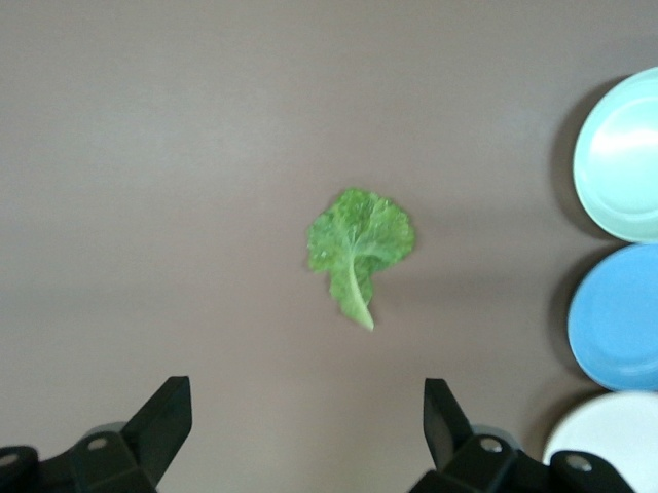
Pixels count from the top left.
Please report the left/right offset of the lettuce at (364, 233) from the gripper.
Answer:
It comes to 0.05 m to the right.
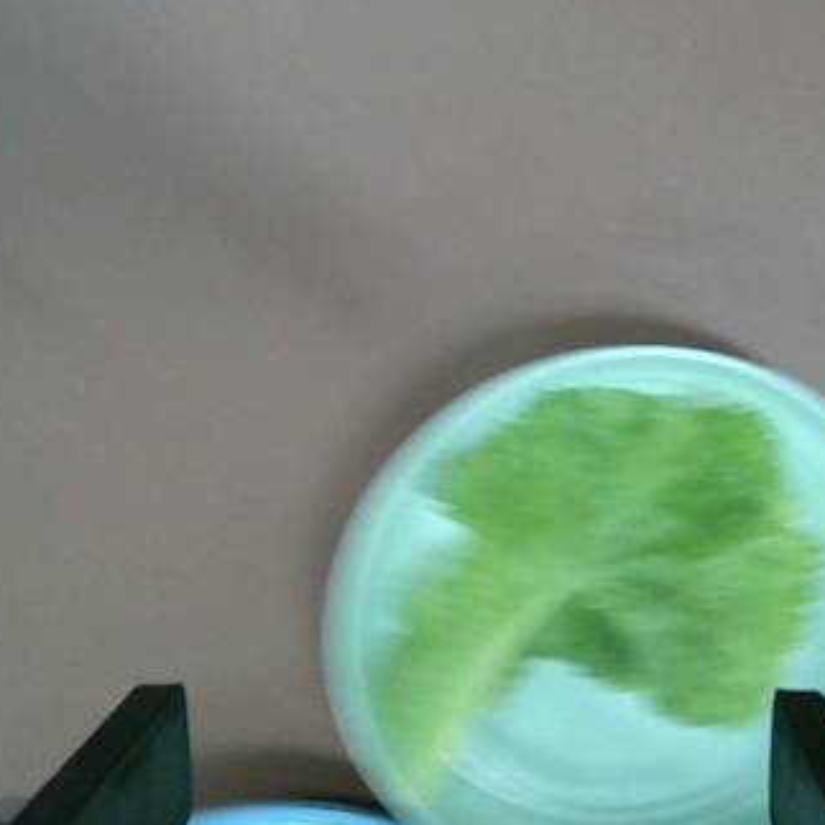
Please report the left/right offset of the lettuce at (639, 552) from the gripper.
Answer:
It comes to 0.04 m to the right.
